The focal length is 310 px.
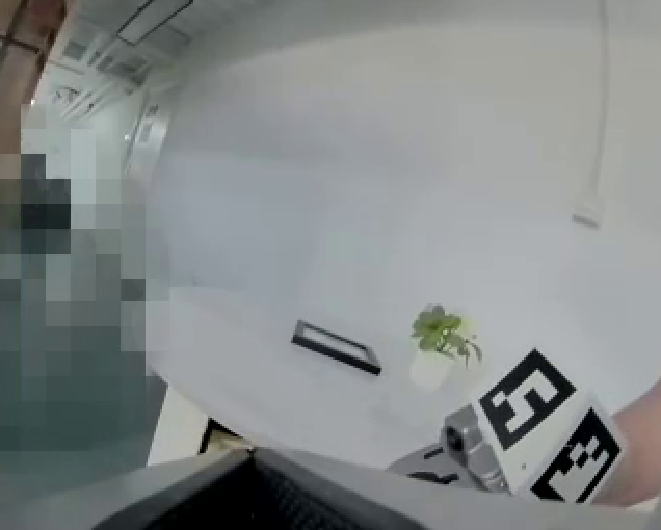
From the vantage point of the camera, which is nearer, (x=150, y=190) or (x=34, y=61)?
(x=34, y=61)

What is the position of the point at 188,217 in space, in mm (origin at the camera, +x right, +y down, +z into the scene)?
(-1000, -362, 2083)

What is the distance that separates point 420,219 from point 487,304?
389 millimetres

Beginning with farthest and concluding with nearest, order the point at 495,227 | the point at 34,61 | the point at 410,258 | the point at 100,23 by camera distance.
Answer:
the point at 100,23, the point at 410,258, the point at 495,227, the point at 34,61

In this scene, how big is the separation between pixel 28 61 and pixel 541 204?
4.756 feet

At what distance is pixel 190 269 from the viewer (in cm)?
196.9

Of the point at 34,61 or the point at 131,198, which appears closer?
the point at 34,61

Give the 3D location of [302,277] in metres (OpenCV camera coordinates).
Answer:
(-0.128, 0.057, 1.456)

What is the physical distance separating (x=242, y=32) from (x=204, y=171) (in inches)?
47.79

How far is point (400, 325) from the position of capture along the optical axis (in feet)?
3.86

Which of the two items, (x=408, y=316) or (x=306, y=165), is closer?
(x=408, y=316)

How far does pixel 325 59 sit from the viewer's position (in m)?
1.61

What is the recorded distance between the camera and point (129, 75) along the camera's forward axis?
126.70 inches

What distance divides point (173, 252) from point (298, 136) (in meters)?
1.25

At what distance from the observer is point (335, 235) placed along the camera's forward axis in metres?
1.40

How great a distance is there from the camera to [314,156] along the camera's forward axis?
5.046 ft

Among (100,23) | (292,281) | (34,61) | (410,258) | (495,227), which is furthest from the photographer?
(100,23)

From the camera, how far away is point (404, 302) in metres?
1.19

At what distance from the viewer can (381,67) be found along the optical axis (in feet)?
4.63

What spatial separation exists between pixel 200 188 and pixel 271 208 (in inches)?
29.99

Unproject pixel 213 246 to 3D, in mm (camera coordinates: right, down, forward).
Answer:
(-727, -128, 1871)

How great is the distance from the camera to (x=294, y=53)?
176.0 centimetres

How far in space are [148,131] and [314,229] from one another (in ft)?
8.39
